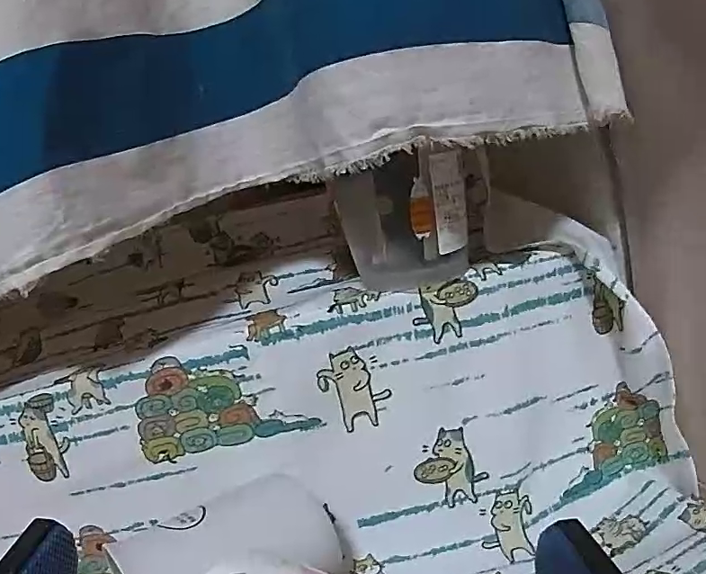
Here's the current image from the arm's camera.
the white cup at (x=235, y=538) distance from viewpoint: 24.3 centimetres.
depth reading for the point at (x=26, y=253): 22.5 centimetres.
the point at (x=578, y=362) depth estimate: 36.0 centimetres.
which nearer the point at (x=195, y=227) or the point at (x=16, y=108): The point at (x=16, y=108).
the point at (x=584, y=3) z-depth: 27.7 centimetres.
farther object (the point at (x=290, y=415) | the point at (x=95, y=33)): The point at (x=290, y=415).
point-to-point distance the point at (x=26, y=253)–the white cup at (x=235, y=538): 17.1 centimetres.
